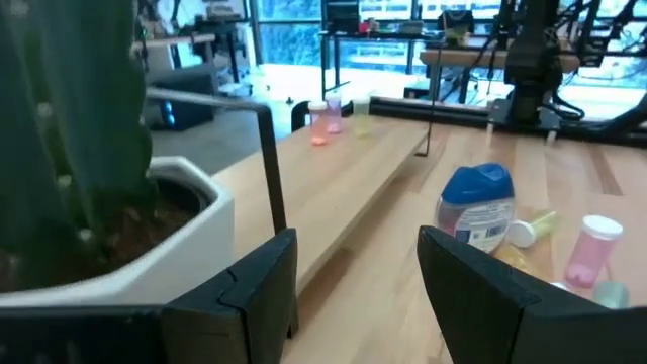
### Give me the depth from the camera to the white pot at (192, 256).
The camera is 0.148 metres from the white pot at (192, 256).

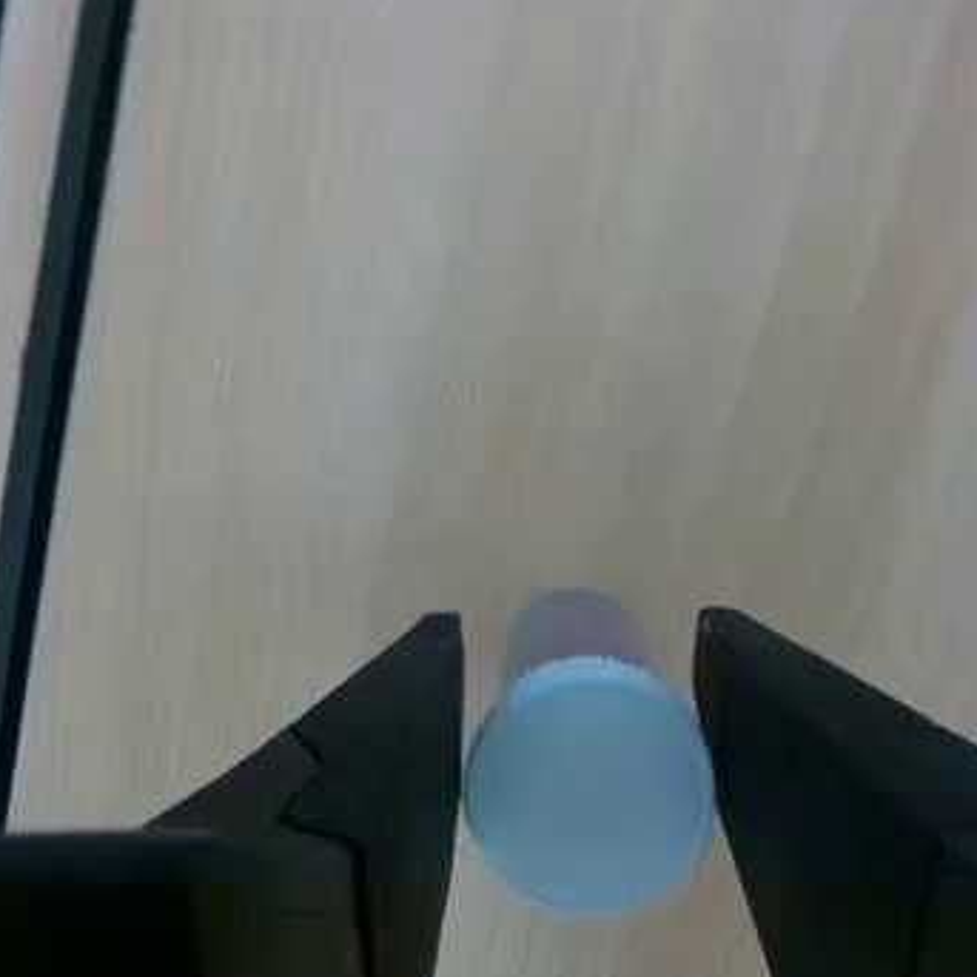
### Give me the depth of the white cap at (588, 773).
The camera is 0.092 metres from the white cap at (588, 773).

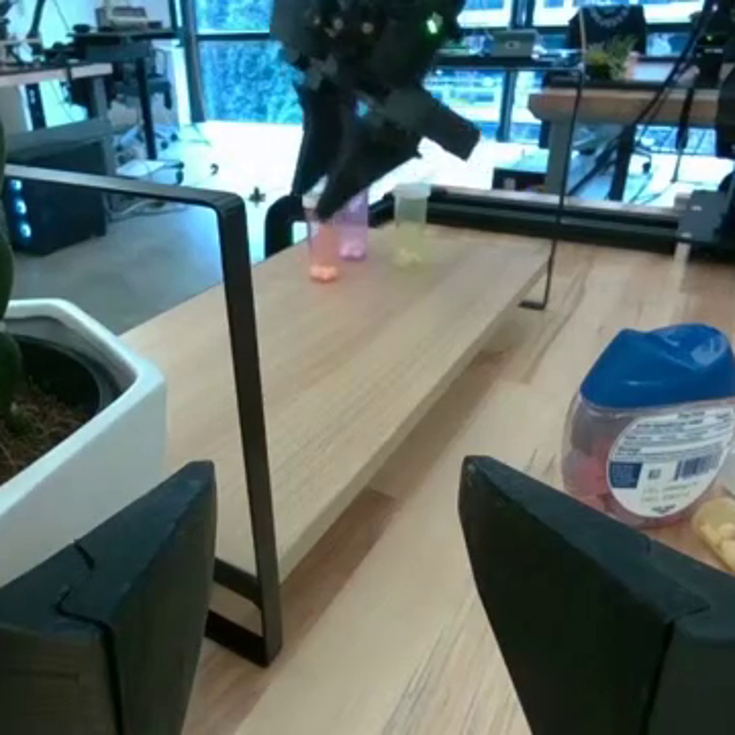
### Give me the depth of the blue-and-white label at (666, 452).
The camera is 0.288 metres from the blue-and-white label at (666, 452).

